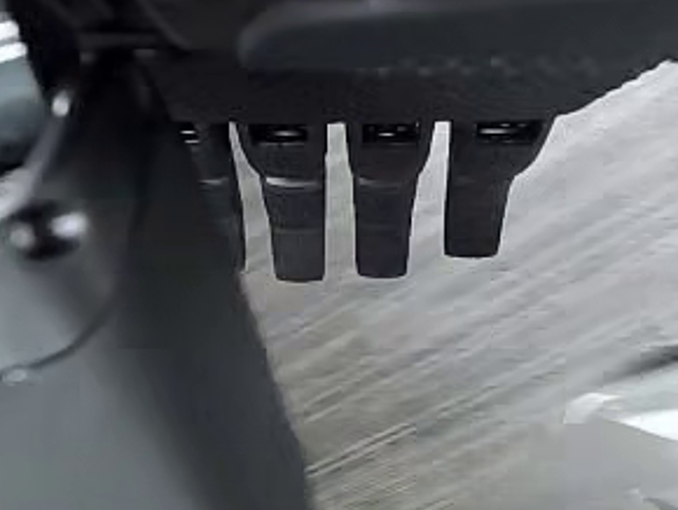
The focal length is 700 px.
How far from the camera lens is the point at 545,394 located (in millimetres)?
603

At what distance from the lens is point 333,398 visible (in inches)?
26.92

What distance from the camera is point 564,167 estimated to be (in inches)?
24.54

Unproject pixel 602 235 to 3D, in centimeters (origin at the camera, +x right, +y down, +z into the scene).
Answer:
(22.3, -1.6, 60.3)

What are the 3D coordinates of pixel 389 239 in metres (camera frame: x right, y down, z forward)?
(0.011, -0.003, 0.161)

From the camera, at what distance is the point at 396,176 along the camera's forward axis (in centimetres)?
13.2

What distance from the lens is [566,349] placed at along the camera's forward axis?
60.1 cm

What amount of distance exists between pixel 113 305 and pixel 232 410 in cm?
1.9

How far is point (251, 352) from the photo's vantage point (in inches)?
2.79

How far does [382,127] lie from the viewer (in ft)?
0.38

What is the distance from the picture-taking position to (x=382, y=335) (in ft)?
2.20

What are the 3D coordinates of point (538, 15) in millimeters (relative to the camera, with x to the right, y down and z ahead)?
(14, -17, 52)

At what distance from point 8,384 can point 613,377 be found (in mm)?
597

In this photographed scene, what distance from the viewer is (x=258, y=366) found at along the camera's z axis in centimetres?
7.2

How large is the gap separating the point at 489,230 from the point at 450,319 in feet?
1.61

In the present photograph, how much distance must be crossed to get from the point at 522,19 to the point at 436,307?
61.0cm
